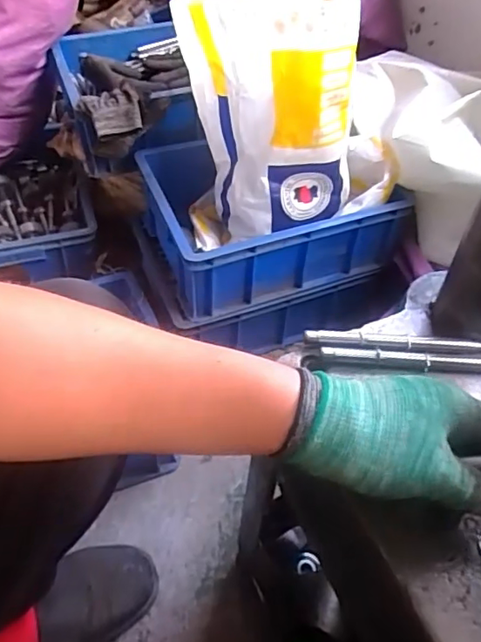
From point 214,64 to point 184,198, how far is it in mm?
305

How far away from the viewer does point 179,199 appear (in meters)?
0.996

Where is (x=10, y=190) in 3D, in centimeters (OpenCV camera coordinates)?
(-45.8, -26.5, 107.2)

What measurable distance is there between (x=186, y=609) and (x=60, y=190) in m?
0.764

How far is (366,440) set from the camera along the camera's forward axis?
31.9cm

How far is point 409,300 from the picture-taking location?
0.511 m

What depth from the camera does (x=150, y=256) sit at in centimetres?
98.9

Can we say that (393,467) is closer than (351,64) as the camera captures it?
Yes

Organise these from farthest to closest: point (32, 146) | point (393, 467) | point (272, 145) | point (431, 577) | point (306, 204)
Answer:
point (32, 146) > point (306, 204) > point (272, 145) > point (431, 577) > point (393, 467)

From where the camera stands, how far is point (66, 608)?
0.691 m

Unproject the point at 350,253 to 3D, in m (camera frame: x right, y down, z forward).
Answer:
(0.182, -0.116, 0.886)

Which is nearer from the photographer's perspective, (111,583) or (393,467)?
(393,467)

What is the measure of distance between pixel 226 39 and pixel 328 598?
2.350 feet

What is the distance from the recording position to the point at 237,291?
2.830ft

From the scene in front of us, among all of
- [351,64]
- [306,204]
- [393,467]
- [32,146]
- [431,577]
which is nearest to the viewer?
[393,467]

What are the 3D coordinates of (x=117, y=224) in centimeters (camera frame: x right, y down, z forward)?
(-22.6, -18.3, 99.4)

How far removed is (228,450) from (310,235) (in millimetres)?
523

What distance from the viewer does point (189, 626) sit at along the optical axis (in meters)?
0.748

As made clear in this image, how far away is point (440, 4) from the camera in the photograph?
103.5 cm

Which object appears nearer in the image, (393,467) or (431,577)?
(393,467)

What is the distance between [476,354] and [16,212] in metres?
0.908

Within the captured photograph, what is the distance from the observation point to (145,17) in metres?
1.305

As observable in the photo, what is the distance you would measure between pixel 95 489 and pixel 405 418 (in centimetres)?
24.6
